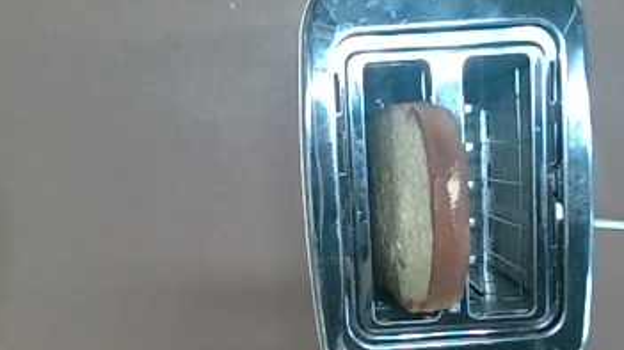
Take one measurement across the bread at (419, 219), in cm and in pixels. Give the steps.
Real span ≈ 10.2 cm
Endpoints: (414, 104), (423, 311)
Span in pixels = √((423 - 414)² + (311 - 104)²) = 207 px
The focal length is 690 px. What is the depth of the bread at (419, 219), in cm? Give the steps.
Depth = focal length × real span / span in pixels = 690 × 10.2 / 207 = 34.0 cm
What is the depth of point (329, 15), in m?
0.356
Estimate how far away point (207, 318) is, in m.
0.562
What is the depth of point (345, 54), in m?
0.358
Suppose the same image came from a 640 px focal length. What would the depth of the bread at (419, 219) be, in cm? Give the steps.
Depth = focal length × real span / span in pixels = 640 × 10.2 / 207 = 31.5 cm
